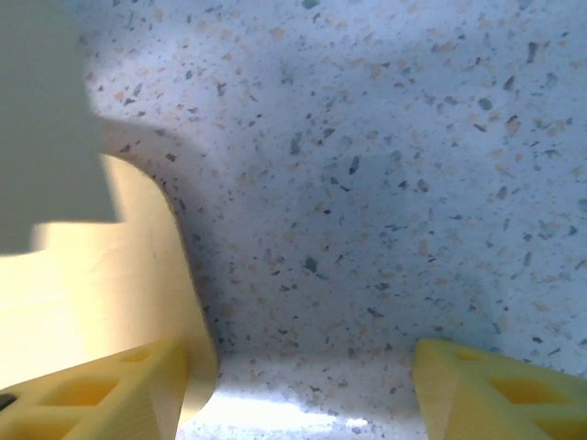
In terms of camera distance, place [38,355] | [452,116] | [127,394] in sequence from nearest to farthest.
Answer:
1. [127,394]
2. [452,116]
3. [38,355]

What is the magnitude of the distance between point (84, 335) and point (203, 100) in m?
0.078

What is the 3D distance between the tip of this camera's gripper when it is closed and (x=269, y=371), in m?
0.013

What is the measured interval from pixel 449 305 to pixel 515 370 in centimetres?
2.3

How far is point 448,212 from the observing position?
9.0 cm

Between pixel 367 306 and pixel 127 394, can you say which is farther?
pixel 367 306

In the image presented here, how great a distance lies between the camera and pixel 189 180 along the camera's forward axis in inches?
3.89

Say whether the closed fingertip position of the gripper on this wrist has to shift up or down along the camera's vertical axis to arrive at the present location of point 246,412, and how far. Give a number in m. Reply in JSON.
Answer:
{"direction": "down", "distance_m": 0.019}

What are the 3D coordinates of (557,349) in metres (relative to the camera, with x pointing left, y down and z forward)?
(-0.065, 0.031, 0.089)

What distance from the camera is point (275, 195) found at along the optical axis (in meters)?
0.096

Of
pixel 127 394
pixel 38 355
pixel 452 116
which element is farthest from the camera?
pixel 38 355

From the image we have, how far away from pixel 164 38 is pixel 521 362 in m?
0.117

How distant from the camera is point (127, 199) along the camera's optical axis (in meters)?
0.101

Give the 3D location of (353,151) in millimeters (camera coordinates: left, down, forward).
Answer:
(-15, -18, 92)

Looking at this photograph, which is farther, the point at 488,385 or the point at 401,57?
the point at 401,57

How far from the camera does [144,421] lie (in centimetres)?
7.0

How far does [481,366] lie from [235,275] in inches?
2.45

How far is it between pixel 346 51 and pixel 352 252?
0.051m

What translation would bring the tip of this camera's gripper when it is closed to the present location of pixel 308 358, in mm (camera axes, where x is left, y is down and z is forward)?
(-2, 2, 5)

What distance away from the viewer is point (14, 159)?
0.348 ft

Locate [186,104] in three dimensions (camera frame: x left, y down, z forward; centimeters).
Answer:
(2.9, -3.3, 9.7)

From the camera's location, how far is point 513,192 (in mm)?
87

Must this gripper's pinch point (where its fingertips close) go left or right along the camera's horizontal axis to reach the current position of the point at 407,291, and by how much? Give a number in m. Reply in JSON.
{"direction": "right", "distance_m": 0.028}

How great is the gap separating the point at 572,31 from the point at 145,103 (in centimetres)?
10.8

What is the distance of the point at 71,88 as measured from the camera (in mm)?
102

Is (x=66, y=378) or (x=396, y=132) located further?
(x=396, y=132)

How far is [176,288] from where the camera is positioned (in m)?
0.101
